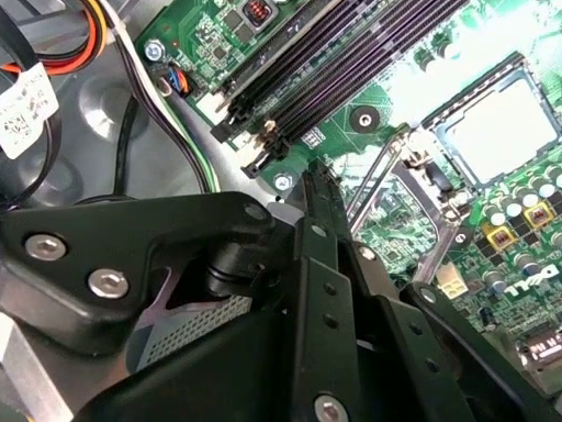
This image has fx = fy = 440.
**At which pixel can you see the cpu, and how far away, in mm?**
(499,132), 170 mm

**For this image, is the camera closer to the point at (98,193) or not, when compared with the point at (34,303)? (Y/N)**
N

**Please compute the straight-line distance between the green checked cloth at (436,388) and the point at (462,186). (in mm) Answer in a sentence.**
I can't tell, because I don't see any green checked cloth.

